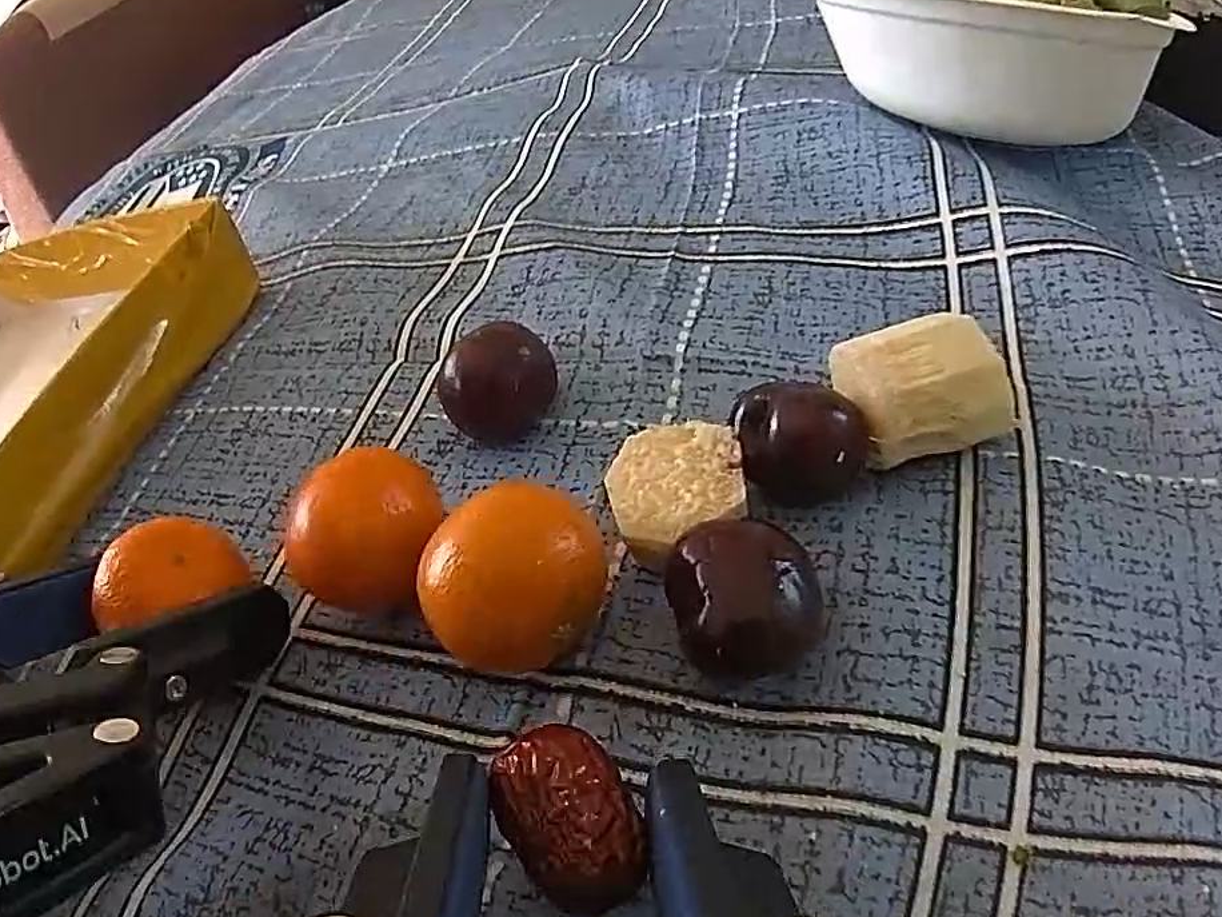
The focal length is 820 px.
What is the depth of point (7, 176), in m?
1.06
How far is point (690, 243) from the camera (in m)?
0.23
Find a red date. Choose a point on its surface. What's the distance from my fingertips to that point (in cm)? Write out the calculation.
Where the fingertips would meet: at (564, 793), depth ≈ 12.9 cm
Red date: at (570, 818), depth ≈ 11.9 cm
Ahead = object depth - fingertip depth = 11.9 - 12.9 = -1.0 cm
Right of the fingertips ≈ 0.1 cm
Down from the fingertips ≈ 0.1 cm
Total distance = √(ahead² + right² + down²) = √((-1.0)² + 0.1² + 0.1²) = 1.0 cm
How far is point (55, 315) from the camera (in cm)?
33.2
